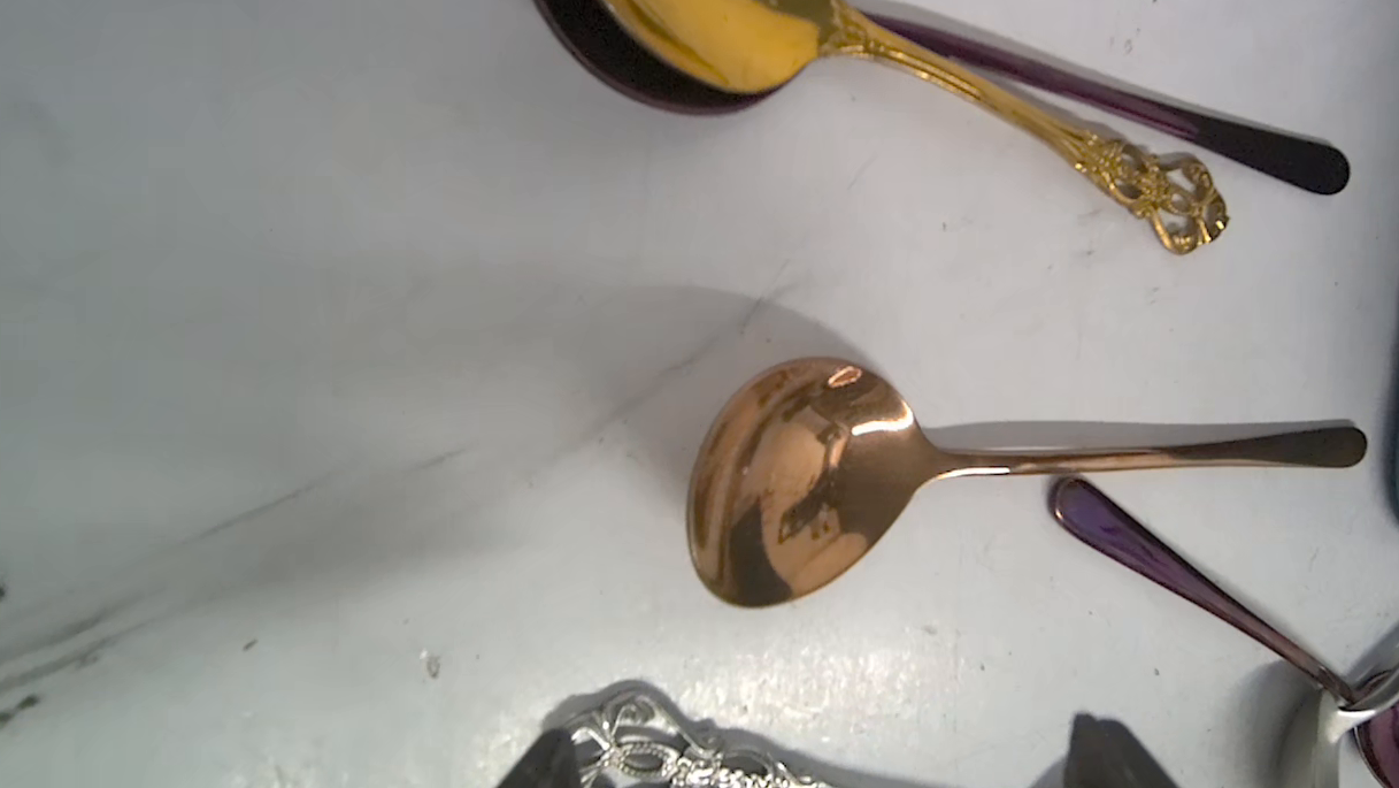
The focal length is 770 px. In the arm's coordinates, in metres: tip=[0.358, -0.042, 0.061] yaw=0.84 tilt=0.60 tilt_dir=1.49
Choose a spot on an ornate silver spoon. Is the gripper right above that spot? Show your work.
Ornate silver spoon: at (743, 786)
Where the gripper would land: (682, 591)
Offset right in the picture ≈ 0.011 m
Offset up in the picture ≈ -0.039 m
Picture right, in the arm's axes = (cos(yaw), sin(yaw)) = (cos(0.84), sin(0.84)) = (0.667, 0.745)
Picture up, in the arm's axes = (-sin(yaw), cos(yaw)) = (-0.745, 0.667)
Move = offset right × picture right + offset up × picture up = 0.011 × (0.667, 0.745) + (-0.039) × (-0.745, 0.667) = (0.036, -0.018) m
Target = tip + move = (0.358, -0.042) + (0.036, -0.018) = (0.394, -0.060) m
Length of the move = √(0.036² + (-0.018)²) = 0.040 m
Lined up (within 0.02 m)? 0.040 ≥ 0.02, so no
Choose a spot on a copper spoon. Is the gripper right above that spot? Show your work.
Copper spoon: at (804, 476)
Where the gripper would land: (682, 591)
Offset right in the picture ≈ 0.017 m
Offset up in the picture ≈ 0.020 m
Picture right, in the arm's axes = (cos(yaw), sin(yaw)) = (cos(0.84), sin(0.84)) = (0.667, 0.745)
Picture up, in the arm's axes = (-sin(yaw), cos(yaw)) = (-0.745, 0.667)
Move = offset right × picture right + offset up × picture up = 0.017 × (0.667, 0.745) + 0.020 × (-0.745, 0.667) = (-0.004, 0.026) m
Target = tip + move = (0.358, -0.042) + (-0.004, 0.026) = (0.354, -0.016) m
Length of the move = √((-0.004)² + 0.026²) = 0.026 m
Lined up (within 0.02 m)? 0.026 ≥ 0.02, so no
